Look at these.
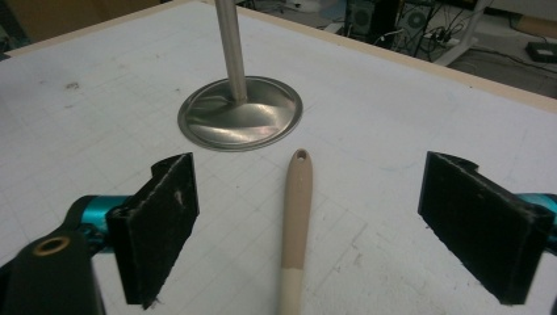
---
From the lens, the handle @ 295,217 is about 8.7 in away.
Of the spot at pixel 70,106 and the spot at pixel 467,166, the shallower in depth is the spot at pixel 467,166.
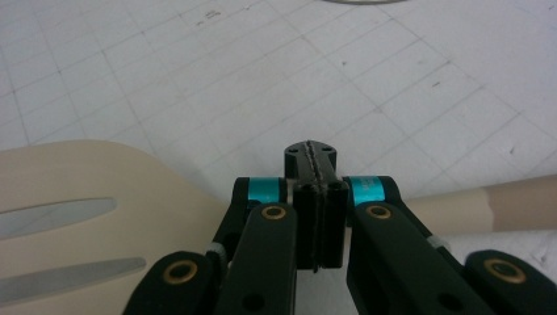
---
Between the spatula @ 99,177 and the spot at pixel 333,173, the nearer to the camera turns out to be the spot at pixel 333,173.
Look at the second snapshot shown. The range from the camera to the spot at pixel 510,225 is 3.5 in.
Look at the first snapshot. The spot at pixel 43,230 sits 9.2 in from the camera.
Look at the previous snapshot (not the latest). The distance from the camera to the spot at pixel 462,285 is 7.6 in.
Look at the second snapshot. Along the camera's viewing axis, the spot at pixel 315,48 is 5.9 in out.
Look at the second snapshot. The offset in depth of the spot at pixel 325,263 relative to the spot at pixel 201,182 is -1.5 in.
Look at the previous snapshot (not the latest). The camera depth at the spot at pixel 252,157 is 11.2 in.
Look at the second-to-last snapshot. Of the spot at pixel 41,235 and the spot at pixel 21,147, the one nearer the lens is the spot at pixel 41,235.
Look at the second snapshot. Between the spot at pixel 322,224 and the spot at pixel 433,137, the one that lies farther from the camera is the spot at pixel 433,137.
